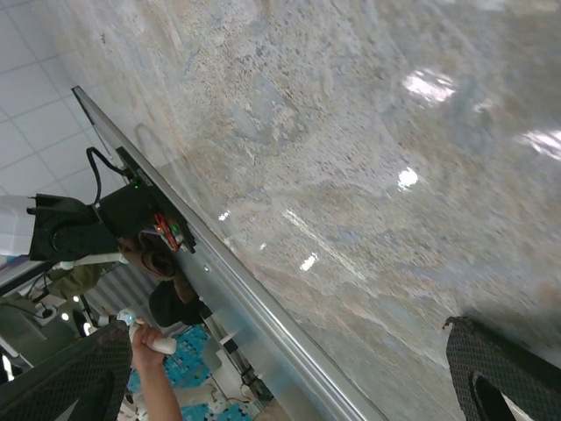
The z-distance from the camera to the point at (172, 271) is eighty-four centimetres.
Along the camera's viewing axis, the point at (427, 203) is eight centimetres out.
The distance separating the point at (423, 117) and the point at (427, 203) is roughly two centimetres.
Of the two, the point at (473, 70) and the point at (178, 381), the one nearest the camera is the point at (473, 70).
Between the point at (182, 347) and the point at (415, 210), the one lying at greater depth is the point at (182, 347).
In camera coordinates, the point at (423, 117) has a depth of seven centimetres.
